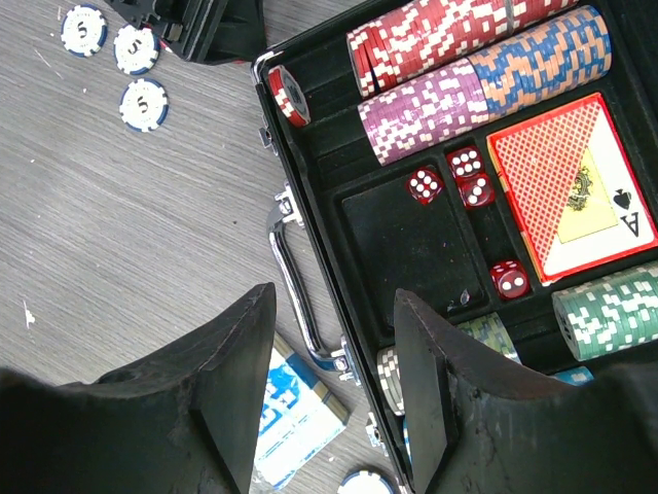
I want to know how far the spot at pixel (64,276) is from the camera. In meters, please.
0.360
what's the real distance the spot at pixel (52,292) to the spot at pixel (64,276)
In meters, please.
0.017
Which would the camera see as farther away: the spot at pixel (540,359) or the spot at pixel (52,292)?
spot at pixel (52,292)
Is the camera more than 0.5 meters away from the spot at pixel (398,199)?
no
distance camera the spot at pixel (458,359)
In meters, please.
0.085
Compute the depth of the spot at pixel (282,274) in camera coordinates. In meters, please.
0.309
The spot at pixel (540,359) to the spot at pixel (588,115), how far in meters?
0.144
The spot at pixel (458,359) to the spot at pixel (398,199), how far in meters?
0.211
